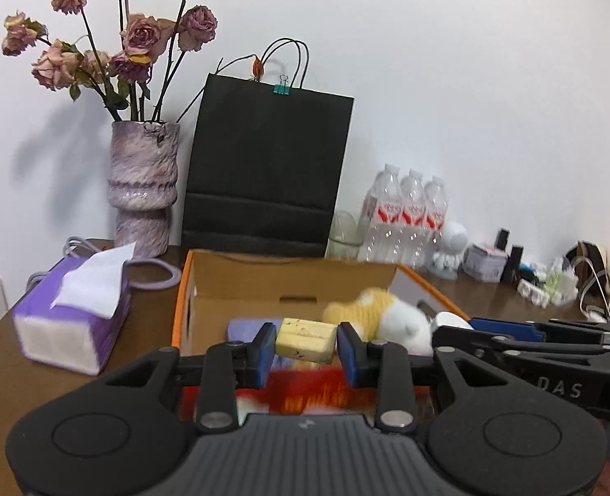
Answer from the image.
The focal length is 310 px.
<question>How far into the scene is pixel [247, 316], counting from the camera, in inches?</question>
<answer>~15.7 inches.</answer>
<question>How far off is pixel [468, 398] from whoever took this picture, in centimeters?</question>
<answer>~6.1 centimeters.</answer>
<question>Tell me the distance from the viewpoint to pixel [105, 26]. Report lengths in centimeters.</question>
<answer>~41.0 centimeters.</answer>
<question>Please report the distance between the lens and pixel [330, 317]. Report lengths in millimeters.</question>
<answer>~348 millimeters.</answer>
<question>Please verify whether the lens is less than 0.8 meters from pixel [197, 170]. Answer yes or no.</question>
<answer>Yes.</answer>
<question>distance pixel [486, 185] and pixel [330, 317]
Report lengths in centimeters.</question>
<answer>~62.6 centimeters.</answer>
